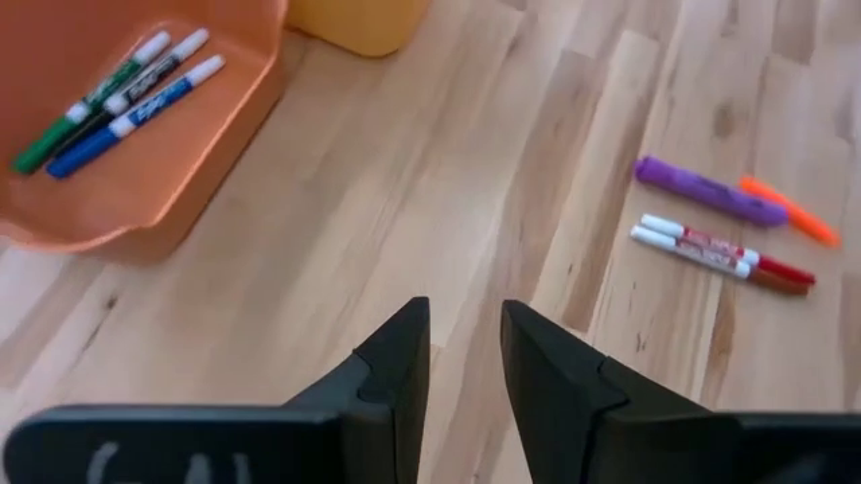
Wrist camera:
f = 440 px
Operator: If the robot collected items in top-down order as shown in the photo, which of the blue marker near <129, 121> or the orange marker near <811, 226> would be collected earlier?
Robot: the blue marker
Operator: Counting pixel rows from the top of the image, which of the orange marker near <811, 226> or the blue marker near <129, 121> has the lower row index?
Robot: the blue marker
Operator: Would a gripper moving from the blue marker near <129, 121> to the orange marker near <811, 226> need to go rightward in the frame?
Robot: yes
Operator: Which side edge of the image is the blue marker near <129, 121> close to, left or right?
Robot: left
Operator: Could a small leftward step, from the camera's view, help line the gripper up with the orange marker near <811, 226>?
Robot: no
